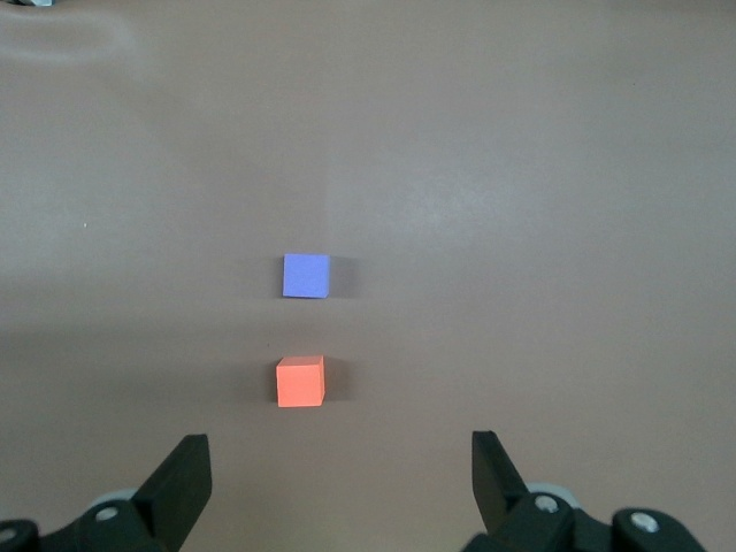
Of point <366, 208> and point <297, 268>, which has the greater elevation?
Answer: Point <297, 268> is higher.
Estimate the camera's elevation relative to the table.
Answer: It's 27.2 inches up.
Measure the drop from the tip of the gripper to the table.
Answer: The tips are 21.0 inches up.
